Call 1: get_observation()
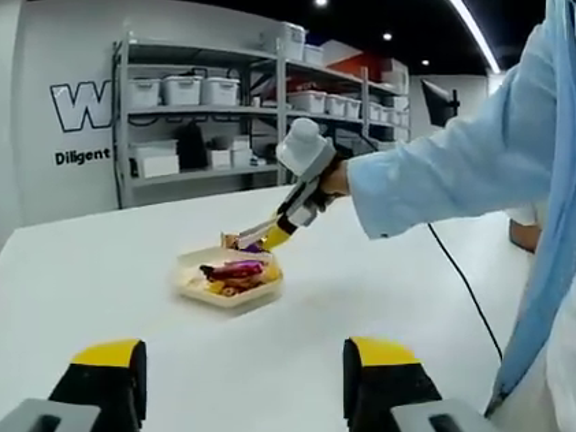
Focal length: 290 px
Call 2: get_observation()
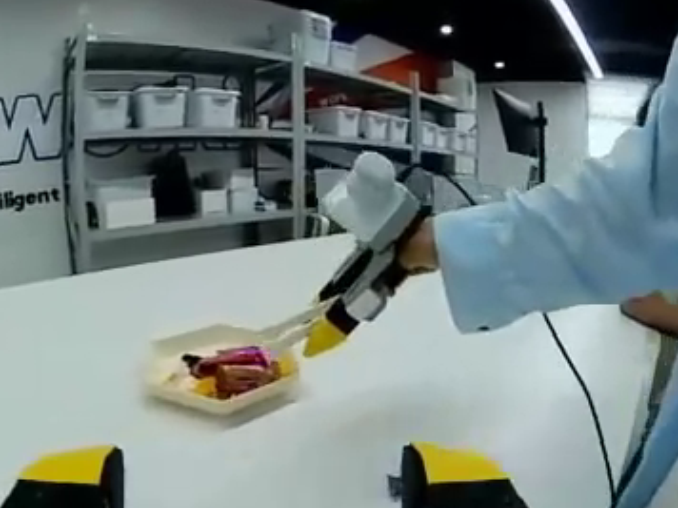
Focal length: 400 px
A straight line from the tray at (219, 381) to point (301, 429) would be 0.11 meters long.
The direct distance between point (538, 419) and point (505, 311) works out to 0.18 meters.
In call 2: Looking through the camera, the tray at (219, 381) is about 0.43 meters away.
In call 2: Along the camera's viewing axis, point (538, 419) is 0.44 meters out.
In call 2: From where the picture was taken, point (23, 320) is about 0.61 meters away.
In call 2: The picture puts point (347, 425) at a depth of 0.43 meters.
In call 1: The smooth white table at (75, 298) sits 0.41 meters from the camera.
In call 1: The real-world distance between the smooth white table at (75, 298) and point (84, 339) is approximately 0.13 meters.
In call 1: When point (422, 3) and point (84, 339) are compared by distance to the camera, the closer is point (84, 339).
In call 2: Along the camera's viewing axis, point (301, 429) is 0.42 meters out.
